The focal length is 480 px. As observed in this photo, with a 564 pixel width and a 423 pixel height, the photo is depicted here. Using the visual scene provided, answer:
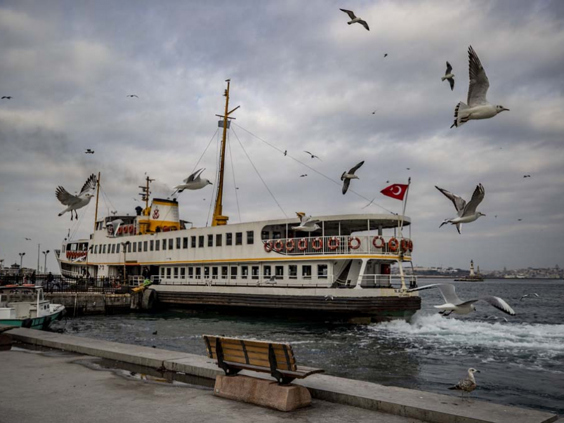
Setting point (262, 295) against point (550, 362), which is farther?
point (262, 295)

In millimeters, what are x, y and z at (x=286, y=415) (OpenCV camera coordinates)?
(66, 3071, 7284)

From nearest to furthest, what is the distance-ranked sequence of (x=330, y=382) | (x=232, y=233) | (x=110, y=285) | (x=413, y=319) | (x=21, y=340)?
(x=330, y=382) → (x=21, y=340) → (x=413, y=319) → (x=232, y=233) → (x=110, y=285)

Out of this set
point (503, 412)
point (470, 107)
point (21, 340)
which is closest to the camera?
point (503, 412)

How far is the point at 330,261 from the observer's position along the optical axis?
28.3m

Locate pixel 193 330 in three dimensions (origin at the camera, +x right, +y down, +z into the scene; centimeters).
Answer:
(-478, 640, 2591)

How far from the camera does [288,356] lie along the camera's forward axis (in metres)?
7.37

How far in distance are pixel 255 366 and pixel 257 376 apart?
1503 mm

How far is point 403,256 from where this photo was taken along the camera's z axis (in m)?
27.5

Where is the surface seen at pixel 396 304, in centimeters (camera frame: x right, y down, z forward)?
(602, 490, 2564)

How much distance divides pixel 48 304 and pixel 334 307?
49.7 feet

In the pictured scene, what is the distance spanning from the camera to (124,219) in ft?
169

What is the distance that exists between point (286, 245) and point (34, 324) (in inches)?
568

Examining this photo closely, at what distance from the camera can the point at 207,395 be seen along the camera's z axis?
8.37m

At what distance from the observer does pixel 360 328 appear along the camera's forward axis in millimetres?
25380

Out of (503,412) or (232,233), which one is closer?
(503,412)

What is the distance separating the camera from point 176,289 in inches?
1421

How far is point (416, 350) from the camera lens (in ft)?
66.7

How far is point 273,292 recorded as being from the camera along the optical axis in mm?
28869

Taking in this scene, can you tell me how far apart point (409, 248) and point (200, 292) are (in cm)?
1483

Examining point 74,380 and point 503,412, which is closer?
point 503,412

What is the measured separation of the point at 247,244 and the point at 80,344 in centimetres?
1991

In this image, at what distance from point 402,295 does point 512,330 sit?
727 centimetres
